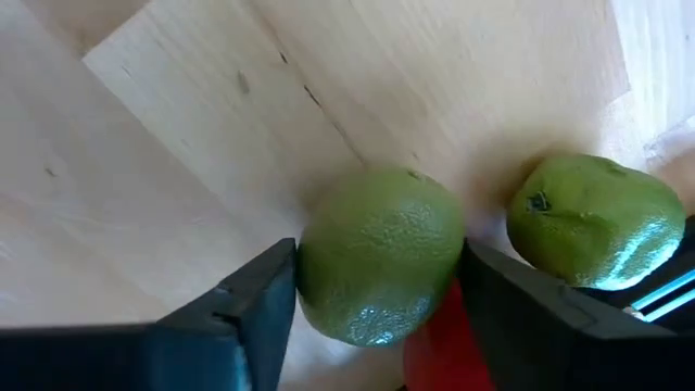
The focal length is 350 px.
What's the camera depth reading for the pale-green lime at x=380, y=255? Reply in plain English.
90 mm from the camera.
is the surface at x=316, y=114 closer than 83 mm to the camera
Answer yes or no.
No
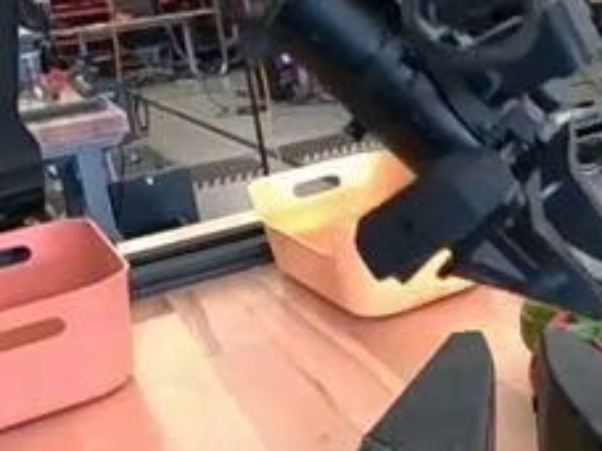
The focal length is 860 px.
What's the camera depth reading for the surface at x=502, y=381? Reply in plain English.
492 mm from the camera.
is the surface at x=188, y=114 closer than 10000 mm to the camera
Answer yes or no.
Yes
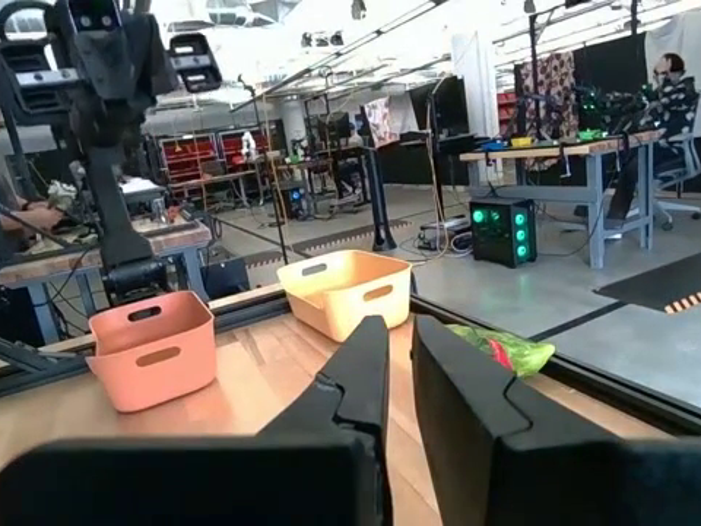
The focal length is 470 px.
What's the camera depth reading for the surface at x=643, y=323? Reply in plain English.
2575 mm from the camera.
is the surface at x=377, y=50 closer than 10000 mm to the camera
Answer yes or no.
Yes
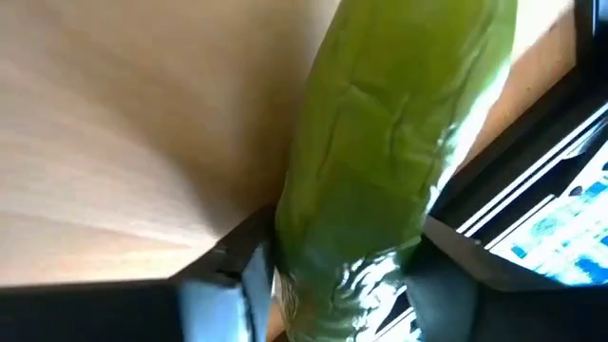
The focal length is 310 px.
What's the camera depth reading for the surface at x=370, y=205? Reply in plain English.
72 mm from the camera.
is the green cucumber at x=399, y=171 closer than 90 mm to the camera
Answer yes or no.
Yes
